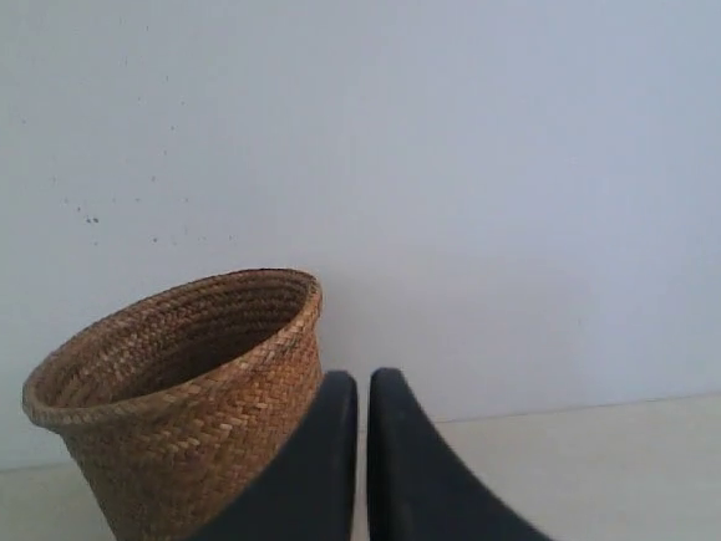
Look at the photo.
Say which is more distant from the camera: the surface at (107, 268) or the wicker basket near (182, 387).
The surface at (107, 268)
Between the surface at (509, 525) and the surface at (487, 71), which is nearer the lens?
The surface at (509, 525)
Range to the surface at (519, 527) (cm)?
7.0 cm
Tell me the distance from the camera to the surface at (679, 285). In cm, please.
58.2 cm
What's the distance from my viewpoint to the surface at (412, 30) (cm)?
53.6 cm
